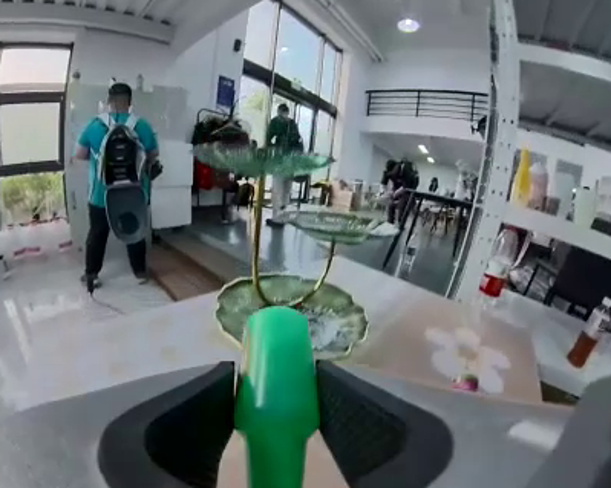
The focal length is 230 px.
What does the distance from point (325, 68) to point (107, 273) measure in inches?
257.62

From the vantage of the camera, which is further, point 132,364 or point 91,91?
point 91,91

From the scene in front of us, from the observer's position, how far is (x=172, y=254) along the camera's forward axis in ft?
7.252

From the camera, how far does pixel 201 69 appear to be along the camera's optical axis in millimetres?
2671

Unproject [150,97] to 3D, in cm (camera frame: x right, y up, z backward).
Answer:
(-169.9, 169.6, -202.2)

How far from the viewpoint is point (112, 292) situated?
4.996 feet

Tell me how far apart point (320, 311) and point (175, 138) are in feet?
9.543

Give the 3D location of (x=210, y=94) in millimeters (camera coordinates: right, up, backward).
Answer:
(-1351, 2246, -2906)

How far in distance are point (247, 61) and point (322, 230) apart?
4640 mm

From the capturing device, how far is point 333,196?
616.1 cm

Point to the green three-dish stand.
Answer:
(293, 314)

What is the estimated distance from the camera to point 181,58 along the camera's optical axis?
2397mm

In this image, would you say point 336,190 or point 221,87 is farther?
point 336,190

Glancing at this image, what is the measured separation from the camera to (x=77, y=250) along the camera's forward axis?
192.3 cm

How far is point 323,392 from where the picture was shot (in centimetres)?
8.8

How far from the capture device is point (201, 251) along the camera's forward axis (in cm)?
217.4

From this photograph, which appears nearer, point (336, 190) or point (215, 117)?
point (215, 117)

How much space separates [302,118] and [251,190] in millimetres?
2547
